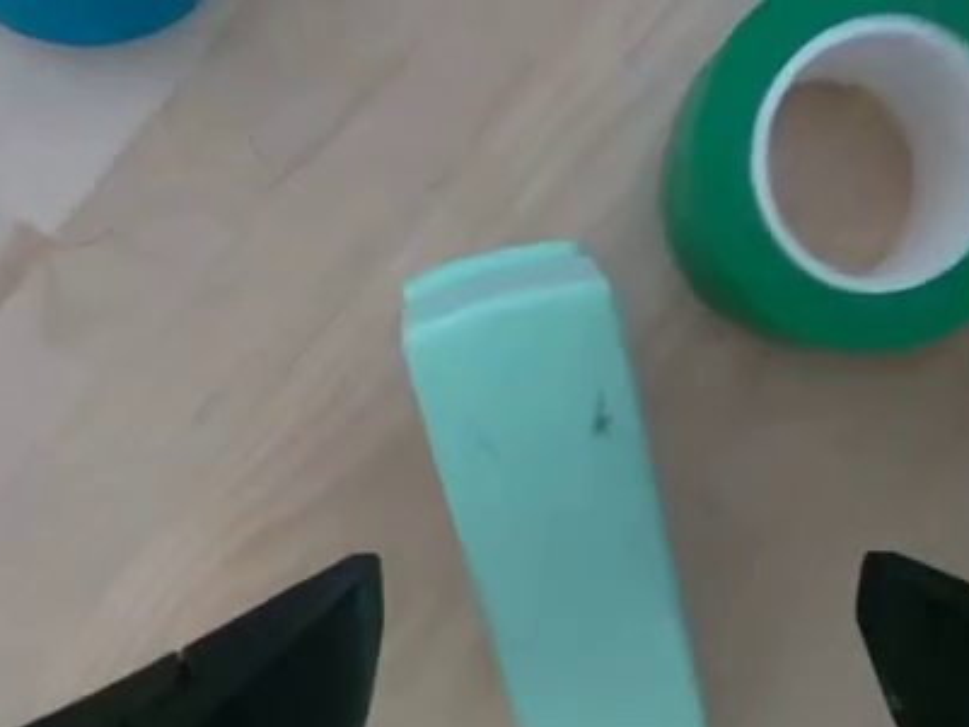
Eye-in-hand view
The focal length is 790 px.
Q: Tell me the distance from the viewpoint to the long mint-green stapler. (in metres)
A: 0.101
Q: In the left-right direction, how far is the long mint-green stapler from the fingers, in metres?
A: left: 0.009
